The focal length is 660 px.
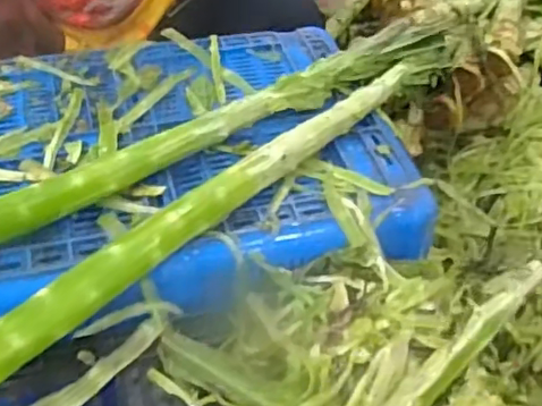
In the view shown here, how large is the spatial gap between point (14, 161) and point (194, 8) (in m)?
0.466

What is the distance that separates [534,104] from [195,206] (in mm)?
661

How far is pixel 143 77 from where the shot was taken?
83.2 cm

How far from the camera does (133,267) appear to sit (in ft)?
1.952

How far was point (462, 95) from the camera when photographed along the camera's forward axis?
0.988 m

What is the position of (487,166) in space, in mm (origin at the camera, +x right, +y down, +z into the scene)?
(345, -59, 1051)

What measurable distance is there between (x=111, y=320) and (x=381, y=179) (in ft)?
1.058

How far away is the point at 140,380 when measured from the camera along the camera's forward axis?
59.8 centimetres

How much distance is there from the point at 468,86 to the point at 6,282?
0.693m

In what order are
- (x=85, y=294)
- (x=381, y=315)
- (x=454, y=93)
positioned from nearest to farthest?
(x=85, y=294), (x=381, y=315), (x=454, y=93)

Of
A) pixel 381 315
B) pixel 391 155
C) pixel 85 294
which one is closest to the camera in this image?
pixel 85 294

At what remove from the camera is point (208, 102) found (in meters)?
0.812

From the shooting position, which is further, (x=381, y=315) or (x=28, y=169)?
(x=28, y=169)

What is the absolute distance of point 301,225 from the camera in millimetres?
681

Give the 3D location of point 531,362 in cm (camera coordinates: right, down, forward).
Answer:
(37.5, 23.0, 95.8)

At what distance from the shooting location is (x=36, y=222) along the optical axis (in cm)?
63.9

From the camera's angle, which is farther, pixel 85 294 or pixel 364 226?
pixel 364 226

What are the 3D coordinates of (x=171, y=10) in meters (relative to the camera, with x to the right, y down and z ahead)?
(-0.160, -0.311, 1.065)

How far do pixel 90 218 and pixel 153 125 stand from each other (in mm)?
157

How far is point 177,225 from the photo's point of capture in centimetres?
62.0

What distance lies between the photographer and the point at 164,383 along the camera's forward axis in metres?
0.589

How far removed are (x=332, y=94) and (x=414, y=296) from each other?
29.4cm

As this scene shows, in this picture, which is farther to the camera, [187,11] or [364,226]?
[187,11]
